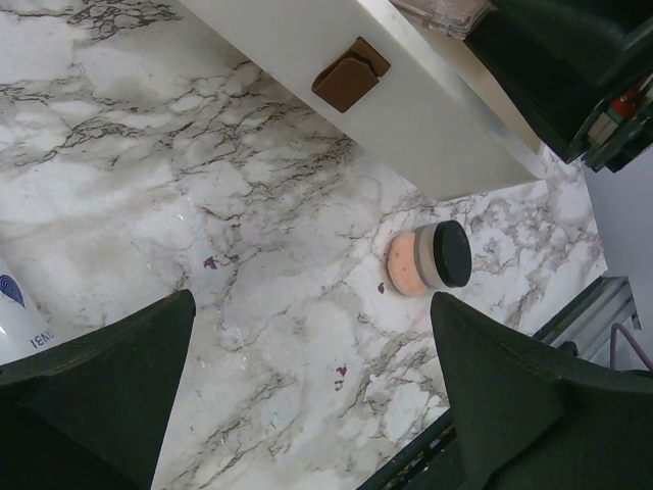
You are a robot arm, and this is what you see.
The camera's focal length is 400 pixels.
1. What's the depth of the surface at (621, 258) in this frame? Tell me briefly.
From the lens, the surface at (621, 258) is about 62.8 cm away.
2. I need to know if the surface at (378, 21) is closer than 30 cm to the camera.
Yes
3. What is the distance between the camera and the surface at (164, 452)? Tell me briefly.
In this image, the depth of the surface at (164, 452) is roughly 24.3 cm.
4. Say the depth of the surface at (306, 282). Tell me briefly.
From the lens, the surface at (306, 282) is about 31.2 cm away.
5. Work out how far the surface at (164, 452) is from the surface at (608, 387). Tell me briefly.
The distance from the surface at (164, 452) to the surface at (608, 387) is 25.5 cm.
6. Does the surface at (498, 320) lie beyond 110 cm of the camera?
No
